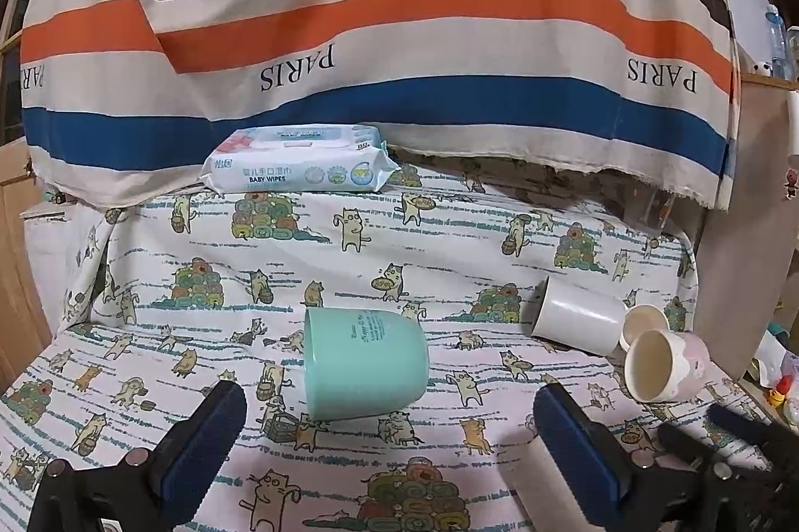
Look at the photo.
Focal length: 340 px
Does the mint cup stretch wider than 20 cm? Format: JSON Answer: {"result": false}
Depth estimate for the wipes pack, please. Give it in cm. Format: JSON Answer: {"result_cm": 33.3}
